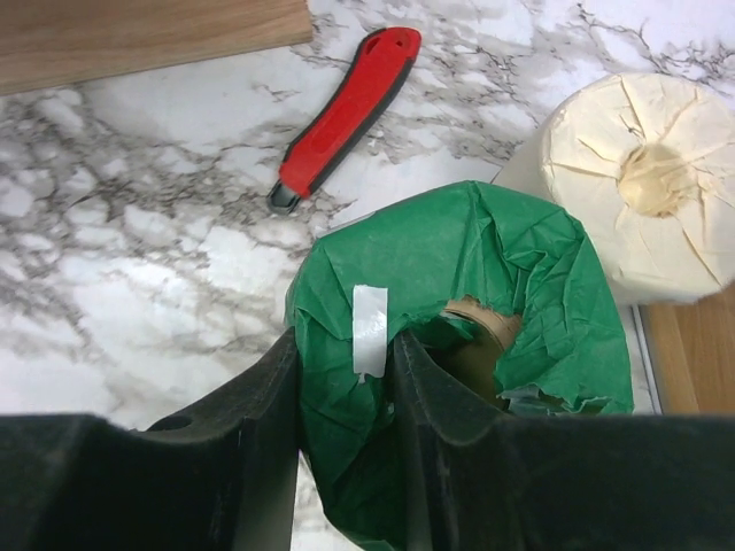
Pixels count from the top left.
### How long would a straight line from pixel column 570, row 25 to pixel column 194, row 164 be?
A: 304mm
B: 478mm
A

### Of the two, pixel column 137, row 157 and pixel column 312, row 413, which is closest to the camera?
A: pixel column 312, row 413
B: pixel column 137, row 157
A

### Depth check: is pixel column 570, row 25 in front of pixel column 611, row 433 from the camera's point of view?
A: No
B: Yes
A

